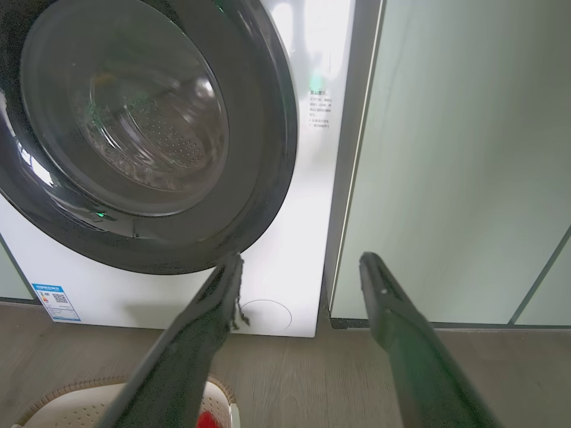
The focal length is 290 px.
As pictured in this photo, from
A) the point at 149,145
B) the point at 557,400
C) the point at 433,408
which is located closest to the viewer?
the point at 433,408

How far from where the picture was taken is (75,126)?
0.445m

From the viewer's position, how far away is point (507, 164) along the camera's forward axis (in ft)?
1.480

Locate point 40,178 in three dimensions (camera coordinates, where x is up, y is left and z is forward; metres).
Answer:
(0.055, 0.378, 0.457)

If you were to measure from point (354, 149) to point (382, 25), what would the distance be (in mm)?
165

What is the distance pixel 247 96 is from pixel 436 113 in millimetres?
272

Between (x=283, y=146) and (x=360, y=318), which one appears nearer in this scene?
(x=283, y=146)

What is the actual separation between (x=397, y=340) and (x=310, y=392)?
1.939ft

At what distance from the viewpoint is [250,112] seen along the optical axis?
0.384m

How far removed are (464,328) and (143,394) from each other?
83.1cm

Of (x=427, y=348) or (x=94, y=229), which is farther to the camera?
(x=94, y=229)

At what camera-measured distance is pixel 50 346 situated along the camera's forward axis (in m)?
0.648

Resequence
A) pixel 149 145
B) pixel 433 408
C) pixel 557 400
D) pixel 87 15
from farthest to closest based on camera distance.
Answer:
pixel 557 400 → pixel 149 145 → pixel 87 15 → pixel 433 408

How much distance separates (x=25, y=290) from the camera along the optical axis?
0.634m

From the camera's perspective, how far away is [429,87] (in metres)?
0.399

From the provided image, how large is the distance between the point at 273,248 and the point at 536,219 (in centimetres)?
47.6

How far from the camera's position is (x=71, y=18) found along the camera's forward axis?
13.75 inches

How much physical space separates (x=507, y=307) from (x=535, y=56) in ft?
1.642

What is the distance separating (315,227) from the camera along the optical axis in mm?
499

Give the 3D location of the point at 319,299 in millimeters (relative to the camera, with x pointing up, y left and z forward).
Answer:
(-172, -67, 588)

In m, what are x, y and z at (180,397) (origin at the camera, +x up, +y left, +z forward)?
(-0.045, 0.026, 0.072)

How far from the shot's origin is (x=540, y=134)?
427 mm

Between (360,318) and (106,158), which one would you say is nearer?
(106,158)
